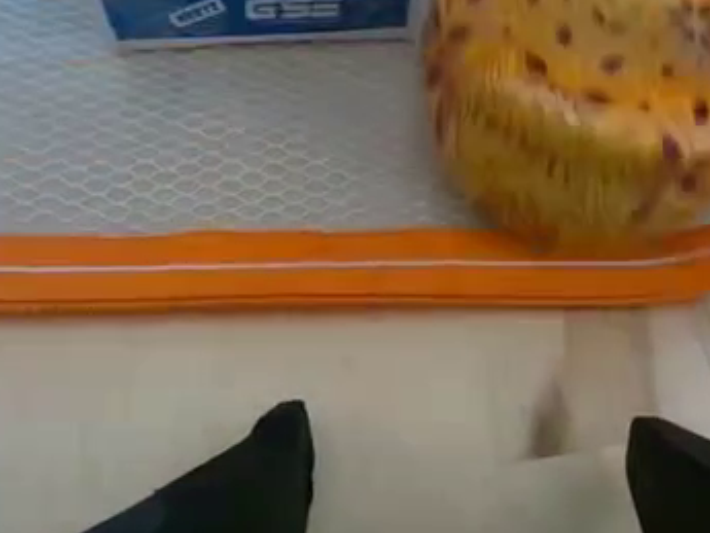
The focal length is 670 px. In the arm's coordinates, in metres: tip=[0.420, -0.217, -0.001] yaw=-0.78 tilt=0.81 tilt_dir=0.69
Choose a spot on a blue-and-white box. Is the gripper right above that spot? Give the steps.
Blue-and-white box: at (178, 3)
Going straight down, the gripper lands at: (463, 457)
Offset right in the image ~ -0.058 m
Offset up in the image ~ 0.087 m
Image right, in the arm's axes = (cos(yaw), sin(yaw)) = (cos(-0.78), sin(-0.78)) = (0.711, -0.703)
Image up, in the arm's axes = (-sin(yaw), cos(yaw)) = (0.703, 0.711)
Move = offset right * image right + offset up * image up = -0.058 * (0.711, -0.703) + 0.087 * (0.703, 0.711) = (0.020, 0.103) m
Goal = tip + move = (0.420, -0.217) + (0.020, 0.103) = (0.440, -0.114) m
Distance to move = sqrt(0.020**2 + 0.103**2) = 0.105 m
Lined up (within 0.02 m)? 0.105 >= 0.02, so no
